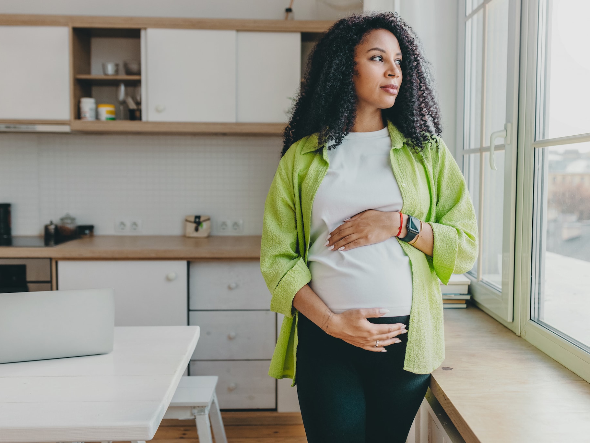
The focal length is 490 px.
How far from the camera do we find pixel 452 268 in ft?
3.89

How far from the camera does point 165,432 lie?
2.38 metres

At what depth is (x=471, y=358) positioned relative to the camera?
141cm

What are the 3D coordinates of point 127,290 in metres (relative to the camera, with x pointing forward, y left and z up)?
(2.36, 0.80, -0.33)

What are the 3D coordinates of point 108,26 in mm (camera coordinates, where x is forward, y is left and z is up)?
(2500, 939, 982)

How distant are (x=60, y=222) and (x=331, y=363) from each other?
224cm

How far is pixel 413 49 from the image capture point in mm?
1287

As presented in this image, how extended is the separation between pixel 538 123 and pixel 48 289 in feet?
7.22

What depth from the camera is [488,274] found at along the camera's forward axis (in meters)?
1.88

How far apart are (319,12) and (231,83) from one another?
73 cm

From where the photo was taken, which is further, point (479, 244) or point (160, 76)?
point (160, 76)

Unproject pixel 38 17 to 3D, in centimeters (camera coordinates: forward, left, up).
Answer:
(249, 128, 102)

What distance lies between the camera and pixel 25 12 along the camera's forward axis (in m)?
2.83

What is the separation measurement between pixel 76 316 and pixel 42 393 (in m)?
0.21

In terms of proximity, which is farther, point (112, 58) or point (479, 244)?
point (112, 58)

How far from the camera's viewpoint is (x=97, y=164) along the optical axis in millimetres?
2905

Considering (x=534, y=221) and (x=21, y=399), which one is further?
(x=534, y=221)

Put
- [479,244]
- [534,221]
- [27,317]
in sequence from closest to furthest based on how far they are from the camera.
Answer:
[27,317] < [534,221] < [479,244]

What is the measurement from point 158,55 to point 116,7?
0.61m

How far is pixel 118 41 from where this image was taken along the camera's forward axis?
284cm

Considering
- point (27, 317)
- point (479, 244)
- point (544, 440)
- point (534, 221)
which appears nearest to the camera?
point (544, 440)

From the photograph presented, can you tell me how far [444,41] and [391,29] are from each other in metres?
0.97

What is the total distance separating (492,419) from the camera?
1.05 metres
